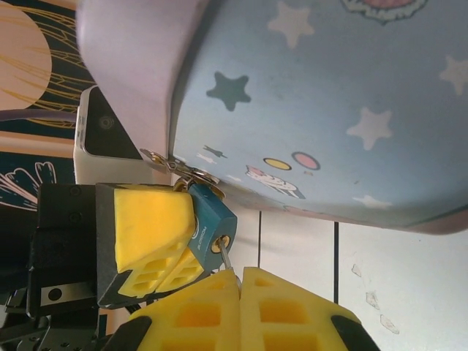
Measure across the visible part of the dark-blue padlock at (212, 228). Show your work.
True size ~ 3.0 cm
Edges: (212, 191), (213, 269)
Size in pixels = sqrt((213 - 212)**2 + (269 - 191)**2) = 78 px
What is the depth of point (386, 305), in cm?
15.0
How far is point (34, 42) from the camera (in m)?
0.637
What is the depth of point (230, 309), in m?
0.066
